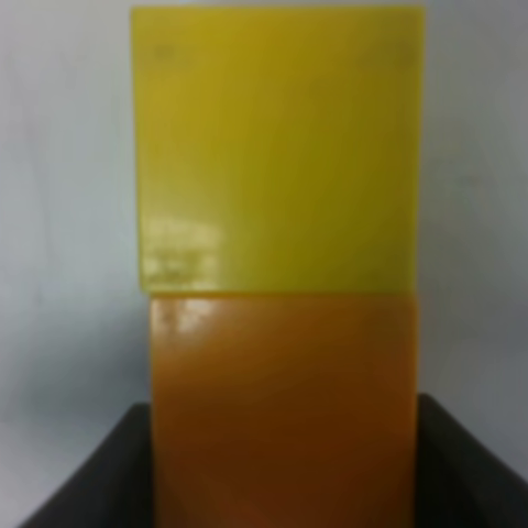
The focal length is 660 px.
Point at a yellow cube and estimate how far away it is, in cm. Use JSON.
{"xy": [277, 123], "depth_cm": 9.6}
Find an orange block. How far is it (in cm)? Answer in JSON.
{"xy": [285, 395], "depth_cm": 10.1}
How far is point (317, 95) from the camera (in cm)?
9.6
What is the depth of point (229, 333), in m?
0.100
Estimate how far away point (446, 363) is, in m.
0.130
